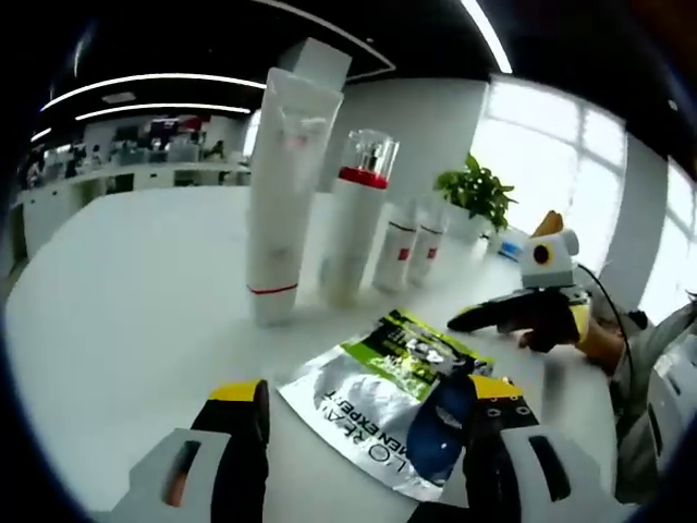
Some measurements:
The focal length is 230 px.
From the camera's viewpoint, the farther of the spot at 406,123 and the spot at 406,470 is the spot at 406,123.
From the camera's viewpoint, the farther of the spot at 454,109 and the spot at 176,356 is the spot at 454,109.
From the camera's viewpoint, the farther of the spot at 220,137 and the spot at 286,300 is the spot at 220,137.
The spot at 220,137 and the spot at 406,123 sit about 396.1cm from each other.
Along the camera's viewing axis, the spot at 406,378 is 15.5cm out.
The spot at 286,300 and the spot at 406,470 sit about 15.0cm from each other.
